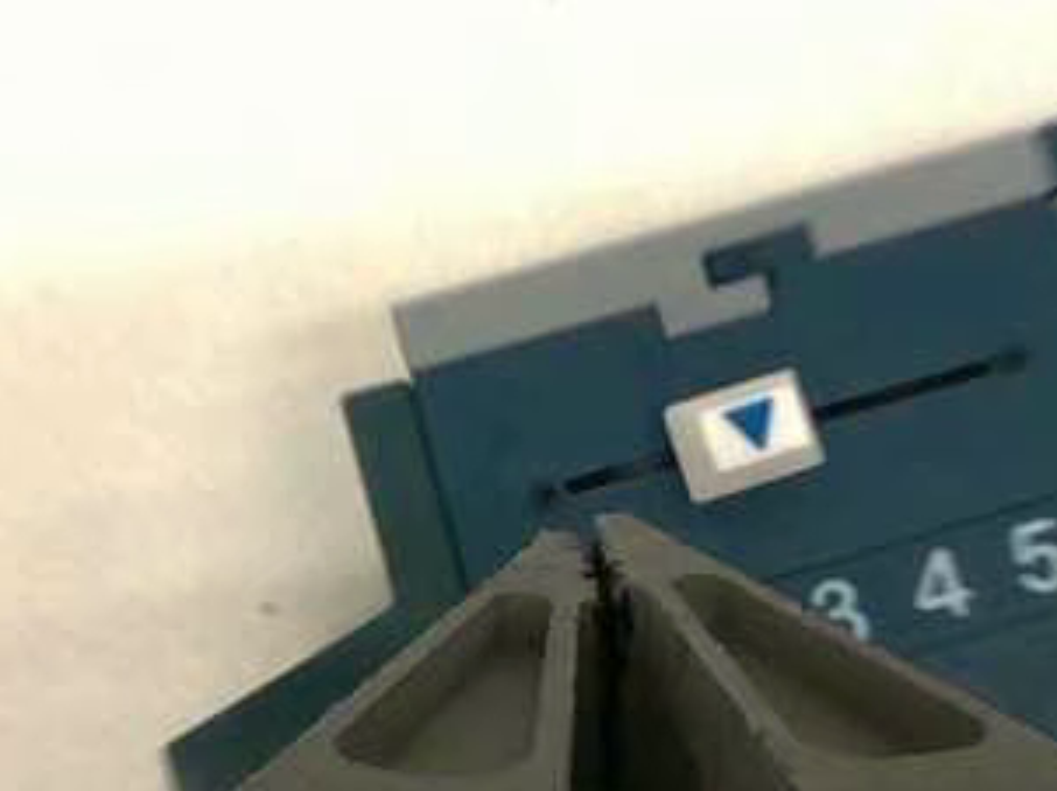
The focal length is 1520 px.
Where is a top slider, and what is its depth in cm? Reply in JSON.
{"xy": [747, 432], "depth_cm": 21.7}
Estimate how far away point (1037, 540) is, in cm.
21.7
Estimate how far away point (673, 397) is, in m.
0.22
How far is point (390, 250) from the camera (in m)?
0.32
